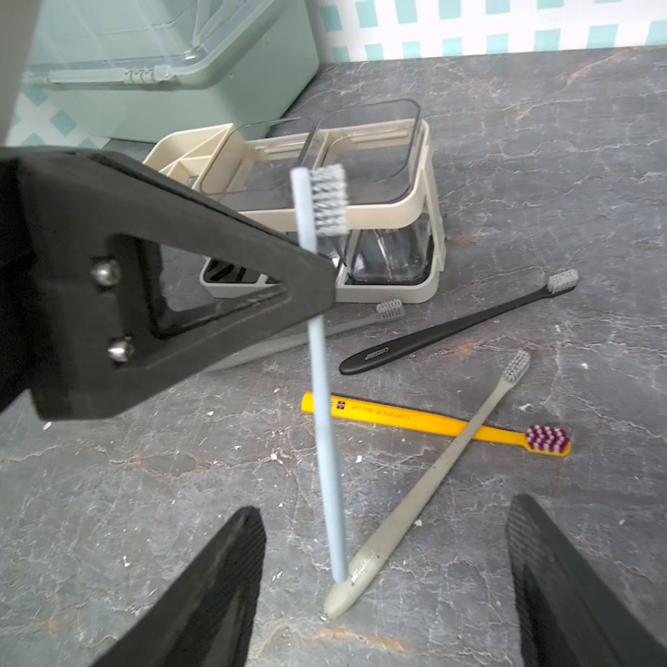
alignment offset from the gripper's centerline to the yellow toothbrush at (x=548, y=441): right: 0.097m, down: 0.065m
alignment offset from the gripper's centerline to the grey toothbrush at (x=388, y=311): right: 0.006m, down: 0.038m
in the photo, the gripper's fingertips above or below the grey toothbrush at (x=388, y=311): below
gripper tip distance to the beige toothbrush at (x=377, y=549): 0.146m
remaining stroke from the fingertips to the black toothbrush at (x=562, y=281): 0.189m
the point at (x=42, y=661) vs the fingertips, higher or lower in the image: lower
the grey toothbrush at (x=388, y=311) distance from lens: 0.298m
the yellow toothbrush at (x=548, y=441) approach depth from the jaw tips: 0.102m
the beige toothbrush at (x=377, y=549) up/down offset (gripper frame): down: 0.122m
